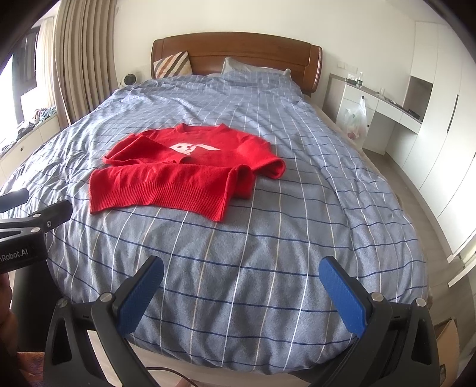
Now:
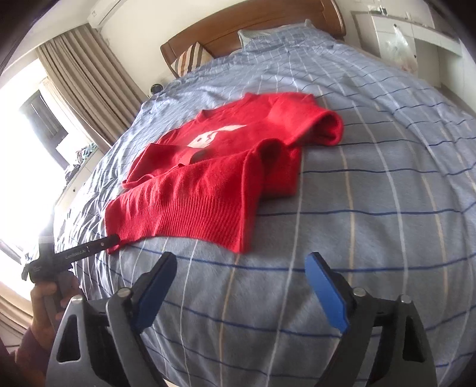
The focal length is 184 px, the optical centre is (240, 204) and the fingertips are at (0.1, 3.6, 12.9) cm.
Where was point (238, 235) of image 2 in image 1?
[218, 212]
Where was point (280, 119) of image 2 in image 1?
[247, 154]
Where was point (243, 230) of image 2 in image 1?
[223, 210]
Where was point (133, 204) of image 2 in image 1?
[125, 178]
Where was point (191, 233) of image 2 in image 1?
[183, 207]
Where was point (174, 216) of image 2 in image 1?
[168, 194]
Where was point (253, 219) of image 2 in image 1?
[227, 207]
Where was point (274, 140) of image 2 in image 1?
[246, 166]
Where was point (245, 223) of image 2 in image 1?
[224, 205]
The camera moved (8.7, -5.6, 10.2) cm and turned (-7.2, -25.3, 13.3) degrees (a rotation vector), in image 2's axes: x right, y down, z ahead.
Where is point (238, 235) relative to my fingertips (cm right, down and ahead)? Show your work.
Match in image 1: (218, 212)
Lens distortion: small
Without the rotation = (218, 212) rotated by (7.2, 25.3, -13.3) degrees = (301, 184)
Parallax in x = 301 - 238 = 63 px
Pixels from centre = 301 - 240 = 61 px
Depth = (focal length * move right - pixels from centre * move ahead) / parallax = (184 * 8.7 - 61 * 10.2) / 63 = (1600.8 - 622.2) / 63 = 978.6 / 63 = 15.5 cm
Right of the camera = (x - centre x) * depth / focal length = (238 - 240) * 15.5 / 184 = -0.2 cm
Down from the camera = (y - centre y) * depth / focal length = (235 - 204) * 15.5 / 184 = 2.6 cm
Offset = (right, down, depth) - fingertips = (-0.2, 2.6, 15.5) - (0.1, 3.6, 12.9) = (-0.3, -1.0, 2.6) cm
Would the fingertips close on that exact spot? no
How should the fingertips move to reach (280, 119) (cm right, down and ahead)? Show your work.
Match in image 1: (247, 154)
Lens distortion: too large to triangulate
Estimated depth ≈ 23.4 cm
Right of the camera ≈ 5.7 cm
Down from the camera ≈ -12.0 cm
Offset = (right, down, depth) - fingertips = (5.7, -12.0, 23.4) - (0.1, 3.6, 12.9) = (5.6, -15.6, 10.5) cm
Would the fingertips close on that exact spot? no
